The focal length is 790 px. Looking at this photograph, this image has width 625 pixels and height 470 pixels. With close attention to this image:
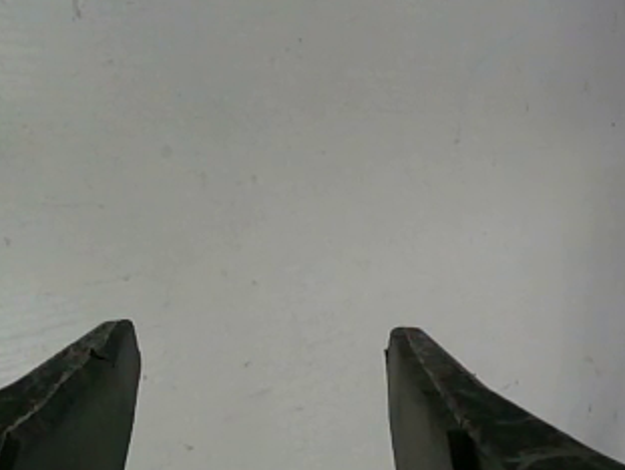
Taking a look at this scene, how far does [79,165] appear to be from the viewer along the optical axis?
9.30 inches

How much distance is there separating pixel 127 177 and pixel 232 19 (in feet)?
0.236

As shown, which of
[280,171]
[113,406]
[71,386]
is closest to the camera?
[71,386]

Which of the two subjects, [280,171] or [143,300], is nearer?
[143,300]

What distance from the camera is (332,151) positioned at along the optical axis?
1.067ft

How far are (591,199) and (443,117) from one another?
7.61 inches

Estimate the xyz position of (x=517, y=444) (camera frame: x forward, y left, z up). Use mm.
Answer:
(88, -23, -24)

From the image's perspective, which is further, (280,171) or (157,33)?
(280,171)

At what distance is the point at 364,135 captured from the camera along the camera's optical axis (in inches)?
13.44

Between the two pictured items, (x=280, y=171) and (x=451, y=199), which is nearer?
(x=280, y=171)

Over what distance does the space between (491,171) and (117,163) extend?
23.9 centimetres

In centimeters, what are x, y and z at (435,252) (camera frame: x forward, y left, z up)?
(38.9, -6.0, -0.9)

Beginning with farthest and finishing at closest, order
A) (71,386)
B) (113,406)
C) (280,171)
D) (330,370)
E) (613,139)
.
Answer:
1. (613,139)
2. (330,370)
3. (280,171)
4. (113,406)
5. (71,386)

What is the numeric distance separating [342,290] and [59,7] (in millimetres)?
165

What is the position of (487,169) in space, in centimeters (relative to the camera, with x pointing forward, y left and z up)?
(42.3, -9.2, 3.4)

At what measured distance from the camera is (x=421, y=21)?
0.367 m

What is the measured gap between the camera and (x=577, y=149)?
51.0 centimetres

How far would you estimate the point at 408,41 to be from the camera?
0.361 meters

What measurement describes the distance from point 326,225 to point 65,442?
23.0 centimetres

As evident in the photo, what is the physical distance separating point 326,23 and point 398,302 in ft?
0.430

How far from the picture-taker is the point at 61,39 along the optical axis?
229mm

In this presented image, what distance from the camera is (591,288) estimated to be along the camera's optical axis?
1.781ft

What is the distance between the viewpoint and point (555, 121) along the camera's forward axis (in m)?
0.482
